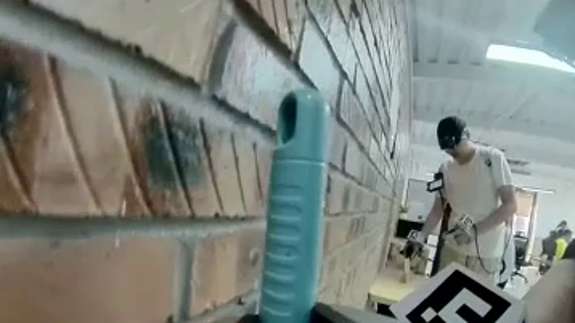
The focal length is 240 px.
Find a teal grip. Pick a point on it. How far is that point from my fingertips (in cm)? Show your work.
Where the fingertips would meet: pixel (299, 296), depth ≈ 11.0 cm
Teal grip: pixel (289, 254), depth ≈ 9.2 cm
Ahead = object depth - fingertip depth = 9.2 - 11.0 = -1.8 cm
Right of the fingertips ≈ -0.5 cm
Down from the fingertips ≈ -2.6 cm
Total distance = sqrt(ahead^2 + right^2 + down^2) = sqrt((-1.8)^2 + (-0.5)^2 + (-2.6)^2) = 3.2 cm
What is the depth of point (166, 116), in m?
0.10
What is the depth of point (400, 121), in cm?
122.9
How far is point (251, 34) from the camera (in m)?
0.14
